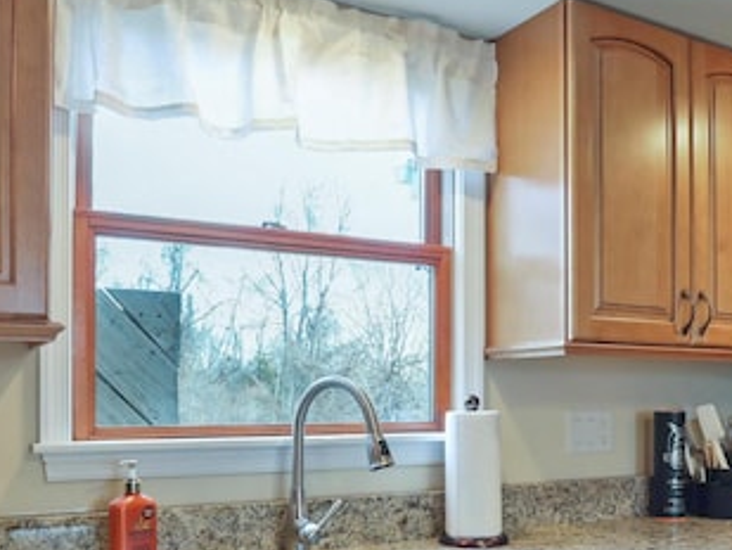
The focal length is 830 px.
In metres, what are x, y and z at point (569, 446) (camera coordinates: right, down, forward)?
(0.56, 0.47, 2.21)

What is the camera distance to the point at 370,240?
2.08 metres

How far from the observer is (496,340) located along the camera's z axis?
83.0 inches

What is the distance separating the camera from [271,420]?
6.26ft

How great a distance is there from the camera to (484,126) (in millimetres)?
2141

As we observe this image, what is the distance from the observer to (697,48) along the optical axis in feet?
7.04

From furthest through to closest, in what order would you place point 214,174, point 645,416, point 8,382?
point 645,416 > point 214,174 > point 8,382

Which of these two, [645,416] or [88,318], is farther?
[645,416]

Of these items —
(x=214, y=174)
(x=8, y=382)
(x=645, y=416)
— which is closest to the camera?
(x=8, y=382)

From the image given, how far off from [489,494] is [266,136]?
98 cm

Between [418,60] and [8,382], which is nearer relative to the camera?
[8,382]

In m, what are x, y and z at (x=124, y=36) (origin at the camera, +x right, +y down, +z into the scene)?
(-0.48, -0.47, 1.79)

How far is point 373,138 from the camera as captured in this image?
78.4 inches

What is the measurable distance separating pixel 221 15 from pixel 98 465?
0.98m

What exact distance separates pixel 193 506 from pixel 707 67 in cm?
166

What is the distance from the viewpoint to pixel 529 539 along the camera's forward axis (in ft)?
6.38

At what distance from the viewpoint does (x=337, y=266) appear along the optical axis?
2.05 meters

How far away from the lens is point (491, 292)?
2.14 m

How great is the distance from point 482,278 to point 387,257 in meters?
0.26

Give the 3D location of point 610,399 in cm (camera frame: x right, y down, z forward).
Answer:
(70, 36, 230)

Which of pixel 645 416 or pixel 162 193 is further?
pixel 645 416

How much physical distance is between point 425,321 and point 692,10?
0.98 m

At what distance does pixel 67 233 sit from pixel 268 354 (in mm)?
498
